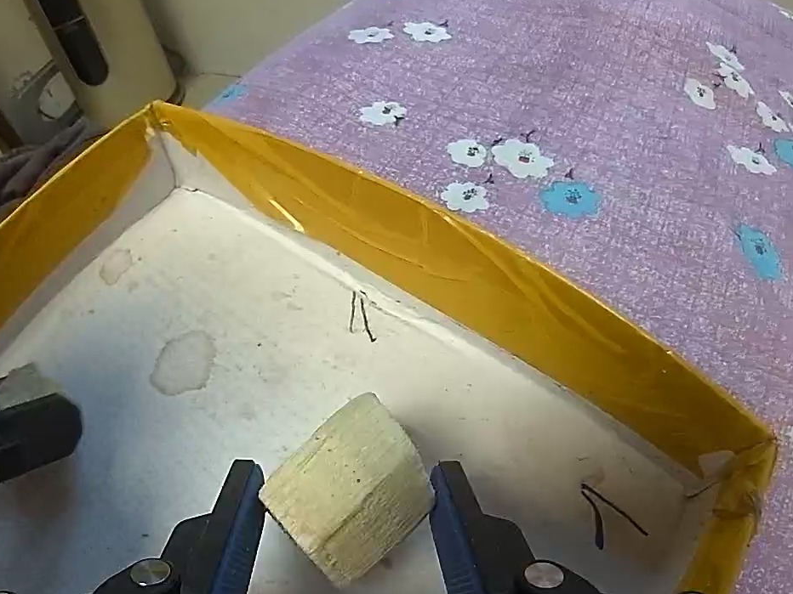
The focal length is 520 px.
width across the pale chunk at (351, 491) ... 3.1cm
the pale chunk at (351, 491)–the purple floral cloth at (715, 165) distance ... 21.3cm
the purple floral cloth at (715, 165) camera distance ... 18.0cm
